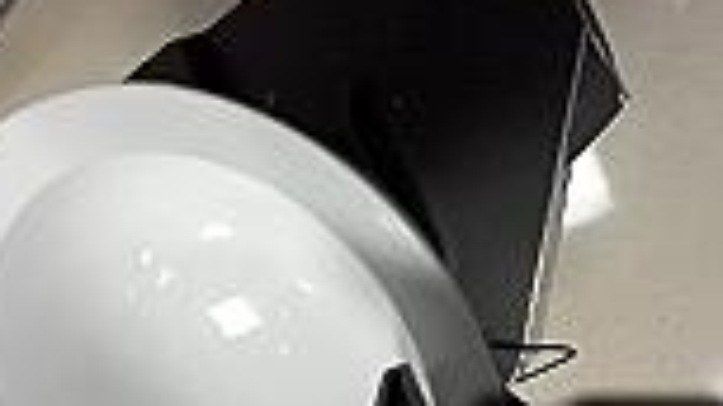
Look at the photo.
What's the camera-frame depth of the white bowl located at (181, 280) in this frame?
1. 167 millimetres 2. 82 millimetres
1.
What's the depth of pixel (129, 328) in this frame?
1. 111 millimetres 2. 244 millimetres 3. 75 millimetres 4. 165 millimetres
4.
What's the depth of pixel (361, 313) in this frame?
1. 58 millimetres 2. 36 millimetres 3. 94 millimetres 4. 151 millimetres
4.
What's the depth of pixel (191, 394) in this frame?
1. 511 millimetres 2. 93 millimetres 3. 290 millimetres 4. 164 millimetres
4.
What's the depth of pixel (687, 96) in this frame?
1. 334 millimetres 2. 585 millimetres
2.
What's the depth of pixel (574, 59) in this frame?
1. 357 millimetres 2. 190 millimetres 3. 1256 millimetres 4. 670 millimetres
1.
